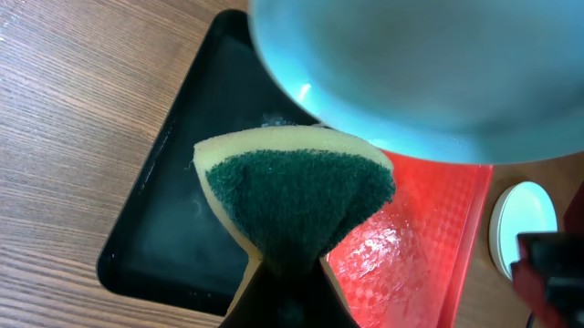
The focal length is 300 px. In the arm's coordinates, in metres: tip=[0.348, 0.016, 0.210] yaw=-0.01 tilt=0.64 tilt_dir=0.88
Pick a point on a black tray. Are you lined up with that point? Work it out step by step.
Black tray: pixel (173, 260)
Where the gripper would land, going straight down: (197, 203)
Error right in the picture ~ -0.021 m
Error up in the picture ~ -0.054 m
Picture right, in the arm's axes = (cos(yaw), sin(yaw)) = (cos(-0.01), sin(-0.01)) = (1.000, -0.010)
Picture up, in the arm's axes = (-sin(yaw), cos(yaw)) = (0.010, 1.000)
Move = error right * picture right + error up * picture up = -0.021 * (1.000, -0.010) + (-0.054) * (0.010, 1.000) = (-0.022, -0.054) m
Goal = tip + move = (0.348, 0.016) + (-0.022, -0.054) = (0.326, -0.038) m
Distance to move = sqrt((-0.022)**2 + (-0.054)**2) = 0.058 m
Lined up (within 0.02 m)? 0.058 >= 0.02, so no
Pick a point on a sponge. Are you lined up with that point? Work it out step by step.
Sponge: pixel (297, 180)
Where the gripper would land, going straight down: (197, 203)
Error right in the picture ~ -0.006 m (measured in the arm's xy plane; from this camera angle, the point appears right of the landing spot)
Error up in the picture ~ 0.029 m
Picture right, in the arm's axes = (cos(yaw), sin(yaw)) = (cos(-0.01), sin(-0.01)) = (1.000, -0.010)
Picture up, in the arm's axes = (-sin(yaw), cos(yaw)) = (0.010, 1.000)
Move = error right * picture right + error up * picture up = -0.006 * (1.000, -0.010) + 0.029 * (0.010, 1.000) = (-0.006, 0.029) m
Goal = tip + move = (0.348, 0.016) + (-0.006, 0.029) = (0.342, 0.045) m
Distance to move = sqrt((-0.006)**2 + 0.029**2) = 0.030 m
Lined up (within 0.02 m)? 0.030 >= 0.02, so no
